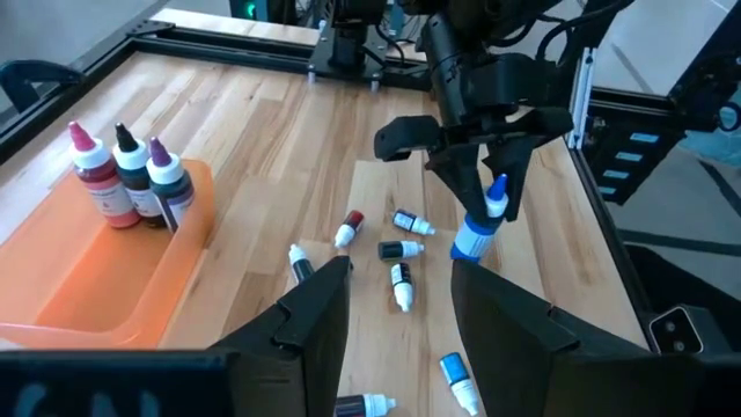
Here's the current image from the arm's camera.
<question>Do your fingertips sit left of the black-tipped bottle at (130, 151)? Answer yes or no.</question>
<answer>no</answer>
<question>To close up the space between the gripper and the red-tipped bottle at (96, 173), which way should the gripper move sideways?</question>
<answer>left</answer>
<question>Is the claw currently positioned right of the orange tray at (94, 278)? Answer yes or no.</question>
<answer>yes</answer>
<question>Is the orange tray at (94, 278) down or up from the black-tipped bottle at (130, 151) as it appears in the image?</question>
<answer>down</answer>
